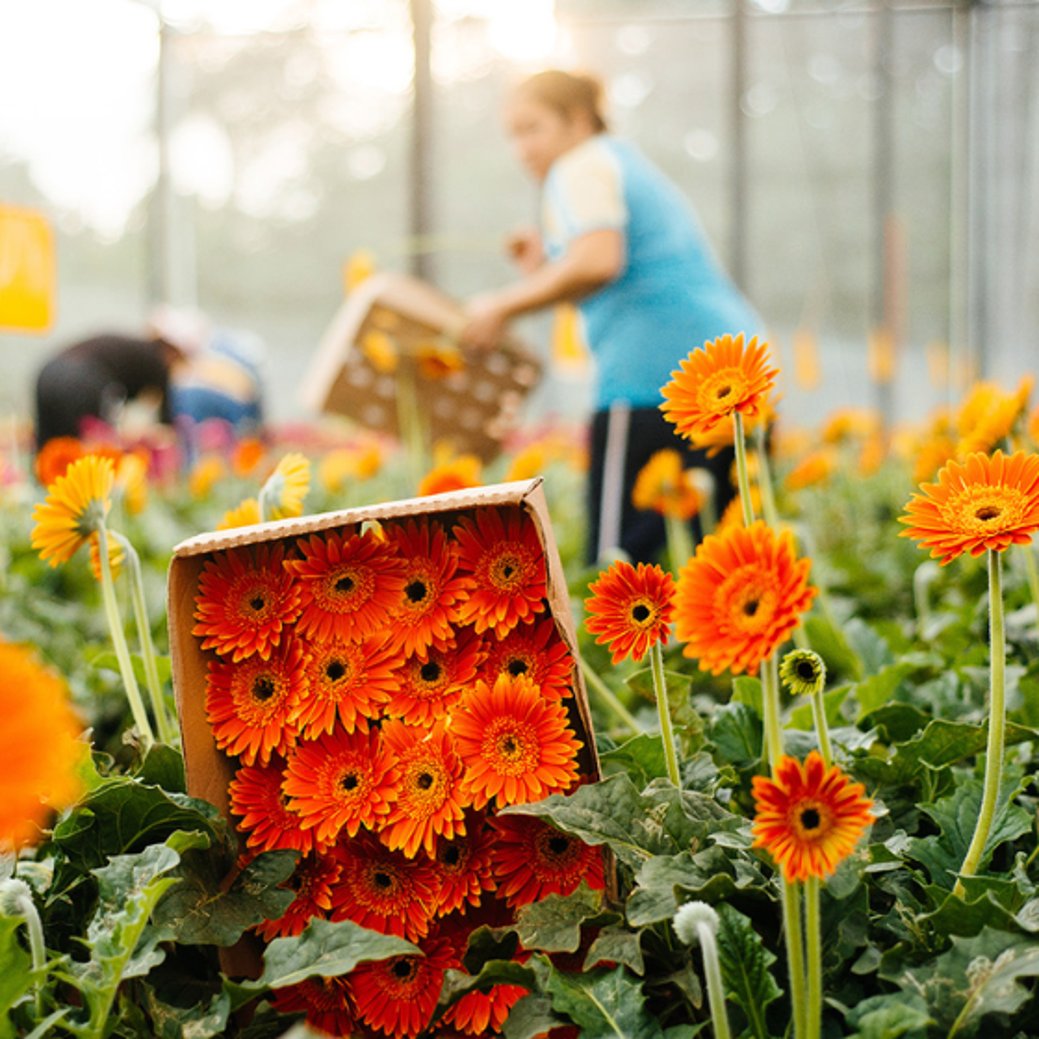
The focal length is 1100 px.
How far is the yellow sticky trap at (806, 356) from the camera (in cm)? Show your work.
Edge pixels: (803, 329), (810, 390)
Physical span ≈ 35.0 cm
Span in the image = √((810 - 803)² + (390 - 329)²) = 61 px
Distance = focal length · physical span / span in the image = 1100 · 35.0 / 61 = 631.1 cm
